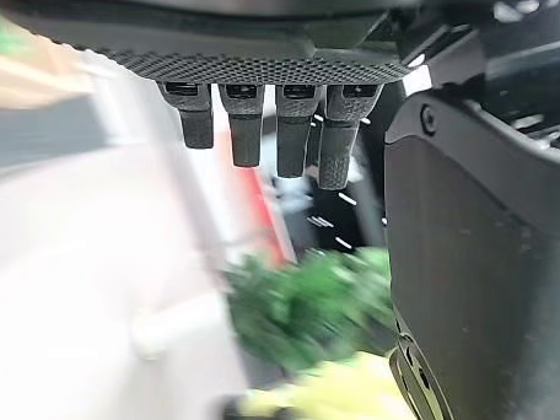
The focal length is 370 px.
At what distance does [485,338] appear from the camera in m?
0.071

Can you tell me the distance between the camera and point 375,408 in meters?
0.178

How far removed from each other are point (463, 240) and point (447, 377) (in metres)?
0.038

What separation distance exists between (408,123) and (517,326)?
0.129 feet

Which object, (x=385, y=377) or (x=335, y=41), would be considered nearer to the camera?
(x=335, y=41)

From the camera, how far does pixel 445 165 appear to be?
0.218 ft

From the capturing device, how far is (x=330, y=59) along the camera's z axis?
0.065 metres

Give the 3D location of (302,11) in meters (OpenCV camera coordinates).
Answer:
(0.003, -0.027, 0.050)

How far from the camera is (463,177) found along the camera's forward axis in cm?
6.3

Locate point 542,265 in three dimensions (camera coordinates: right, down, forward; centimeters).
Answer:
(3.7, 0.8, 5.6)

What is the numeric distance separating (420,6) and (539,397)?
68 millimetres

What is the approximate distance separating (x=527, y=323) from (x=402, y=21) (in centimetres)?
5.1

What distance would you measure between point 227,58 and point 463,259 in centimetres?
5.6

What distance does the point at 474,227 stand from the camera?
65 mm

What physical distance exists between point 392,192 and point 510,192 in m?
0.032

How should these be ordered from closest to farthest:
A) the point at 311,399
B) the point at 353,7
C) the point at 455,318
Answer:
the point at 353,7
the point at 455,318
the point at 311,399

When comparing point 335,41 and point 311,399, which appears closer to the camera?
point 335,41

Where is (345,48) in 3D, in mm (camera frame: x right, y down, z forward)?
(11, -26, 60)

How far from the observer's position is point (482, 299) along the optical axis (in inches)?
2.70

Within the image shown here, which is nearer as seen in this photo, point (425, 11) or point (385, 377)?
point (425, 11)

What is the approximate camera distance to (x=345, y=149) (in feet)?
0.526

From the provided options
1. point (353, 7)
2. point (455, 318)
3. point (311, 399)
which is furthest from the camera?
point (311, 399)

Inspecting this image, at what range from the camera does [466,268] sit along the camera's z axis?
0.070 meters
